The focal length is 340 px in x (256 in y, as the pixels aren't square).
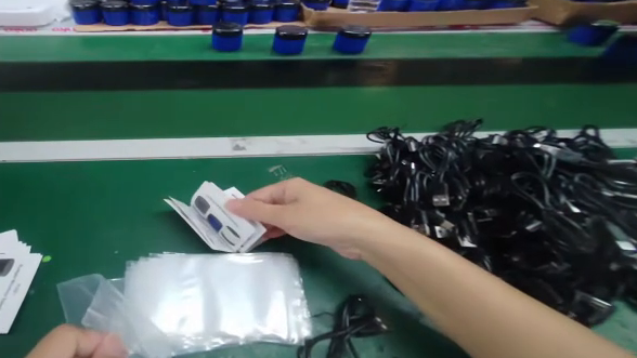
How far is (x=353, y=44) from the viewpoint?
658mm

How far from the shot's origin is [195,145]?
386 mm

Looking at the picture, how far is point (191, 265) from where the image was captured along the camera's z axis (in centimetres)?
28.2

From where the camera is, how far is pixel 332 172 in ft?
1.33

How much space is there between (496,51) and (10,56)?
3.341 ft

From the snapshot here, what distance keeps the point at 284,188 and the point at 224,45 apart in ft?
1.58

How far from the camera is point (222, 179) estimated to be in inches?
14.25

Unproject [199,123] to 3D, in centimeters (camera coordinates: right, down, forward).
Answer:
(-46.6, -29.3, 128.9)

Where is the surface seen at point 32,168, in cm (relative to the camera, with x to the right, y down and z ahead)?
(-30.1, -0.8, 29.6)

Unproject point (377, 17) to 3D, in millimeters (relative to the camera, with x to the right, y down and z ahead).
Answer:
(128, -461, 747)

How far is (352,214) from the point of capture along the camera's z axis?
9.99 inches

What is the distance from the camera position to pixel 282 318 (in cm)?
27.7

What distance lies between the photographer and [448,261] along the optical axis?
0.818 feet

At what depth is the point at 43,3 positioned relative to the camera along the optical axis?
0.51m

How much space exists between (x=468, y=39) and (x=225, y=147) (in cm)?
66.6
